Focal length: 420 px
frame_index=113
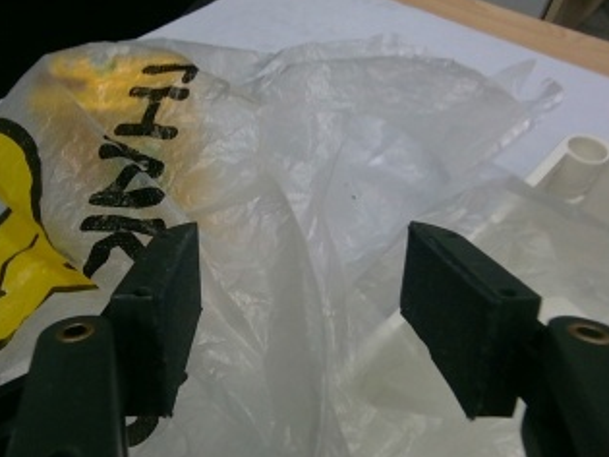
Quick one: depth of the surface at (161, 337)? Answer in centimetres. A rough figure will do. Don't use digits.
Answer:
Six centimetres.
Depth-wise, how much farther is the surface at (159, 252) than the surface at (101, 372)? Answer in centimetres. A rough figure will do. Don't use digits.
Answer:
Three centimetres.
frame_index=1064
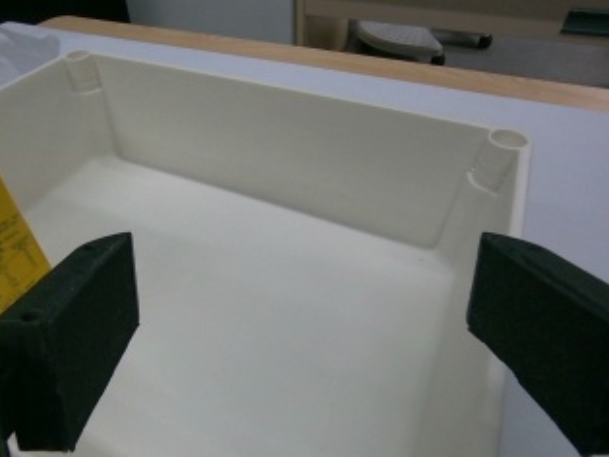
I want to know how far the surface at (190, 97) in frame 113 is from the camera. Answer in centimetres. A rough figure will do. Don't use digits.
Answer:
Seventeen centimetres.
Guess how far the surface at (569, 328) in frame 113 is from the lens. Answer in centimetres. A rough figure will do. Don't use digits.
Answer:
Seven centimetres.
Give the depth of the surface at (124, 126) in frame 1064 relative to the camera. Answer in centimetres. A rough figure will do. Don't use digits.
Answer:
Thirty centimetres.
